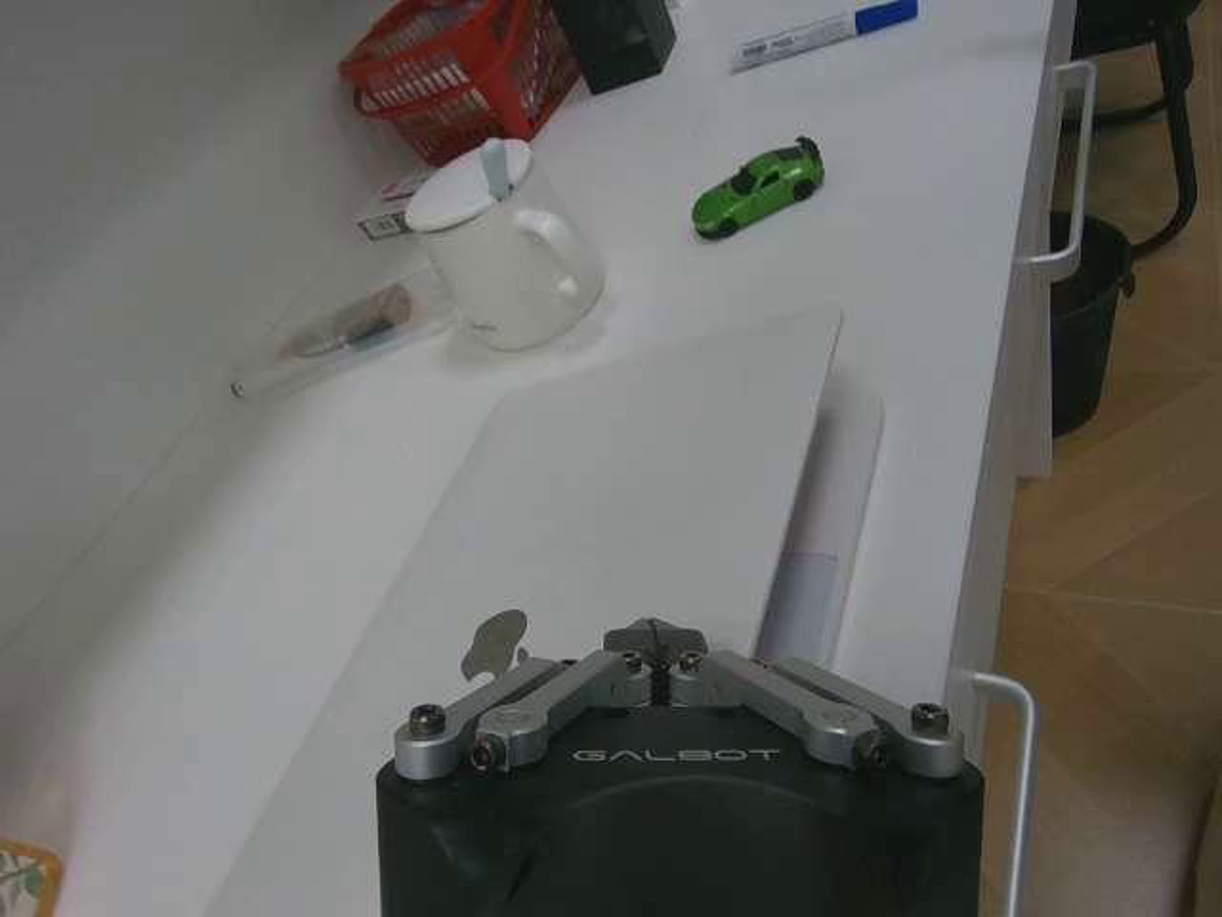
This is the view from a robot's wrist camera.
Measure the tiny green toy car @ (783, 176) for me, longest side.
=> 82 millimetres
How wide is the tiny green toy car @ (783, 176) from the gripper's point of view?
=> 35 millimetres
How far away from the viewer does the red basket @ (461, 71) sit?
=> 623 millimetres
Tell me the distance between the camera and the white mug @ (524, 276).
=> 433 millimetres
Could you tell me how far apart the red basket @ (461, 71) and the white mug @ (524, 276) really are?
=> 301 millimetres
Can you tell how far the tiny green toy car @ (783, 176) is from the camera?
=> 441 millimetres
